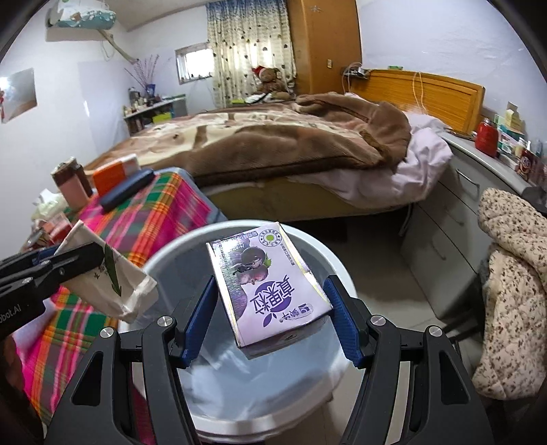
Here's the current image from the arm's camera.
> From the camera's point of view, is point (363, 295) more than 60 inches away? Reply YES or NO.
NO.
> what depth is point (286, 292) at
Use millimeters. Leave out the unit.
103
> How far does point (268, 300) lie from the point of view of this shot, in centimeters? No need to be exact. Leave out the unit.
10
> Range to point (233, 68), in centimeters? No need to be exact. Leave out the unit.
202
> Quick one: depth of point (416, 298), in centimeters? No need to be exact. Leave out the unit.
64
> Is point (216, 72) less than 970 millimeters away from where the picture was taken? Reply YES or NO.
NO.
